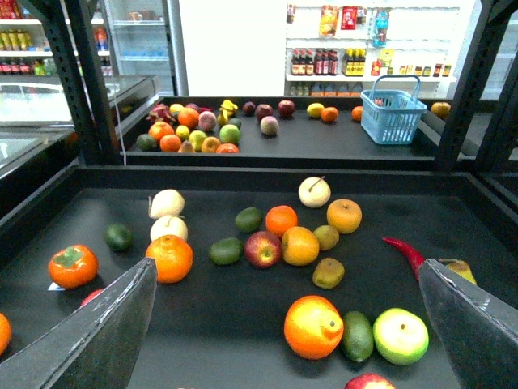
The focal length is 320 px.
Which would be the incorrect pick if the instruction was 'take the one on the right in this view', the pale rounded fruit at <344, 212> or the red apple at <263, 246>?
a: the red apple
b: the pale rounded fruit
a
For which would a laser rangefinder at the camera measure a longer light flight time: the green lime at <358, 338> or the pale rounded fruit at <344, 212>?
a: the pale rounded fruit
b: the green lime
a
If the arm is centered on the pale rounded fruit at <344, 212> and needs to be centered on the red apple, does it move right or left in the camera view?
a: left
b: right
a
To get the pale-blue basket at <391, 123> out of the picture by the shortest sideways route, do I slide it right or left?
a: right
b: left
a
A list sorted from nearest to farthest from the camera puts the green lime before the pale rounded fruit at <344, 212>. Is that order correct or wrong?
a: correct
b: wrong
a
